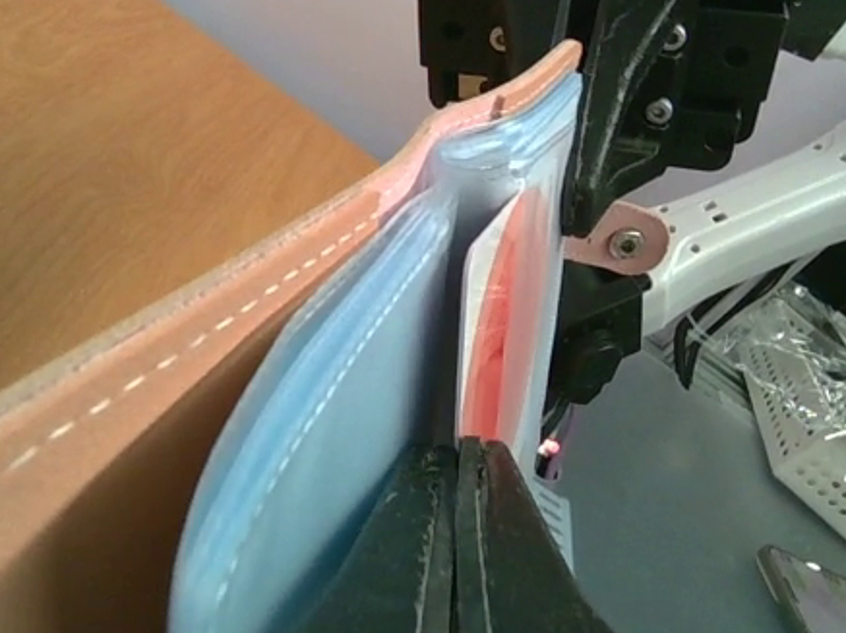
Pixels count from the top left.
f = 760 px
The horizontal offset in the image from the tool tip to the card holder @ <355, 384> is 0.010 m to the left.
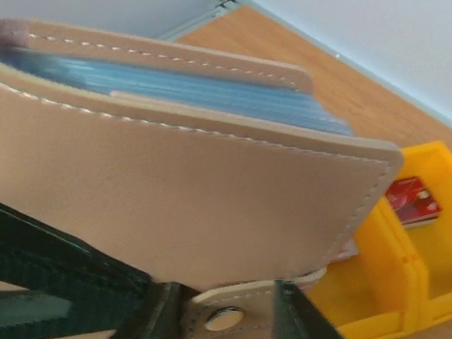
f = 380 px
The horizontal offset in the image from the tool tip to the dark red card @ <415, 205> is 0.222 m to the right.
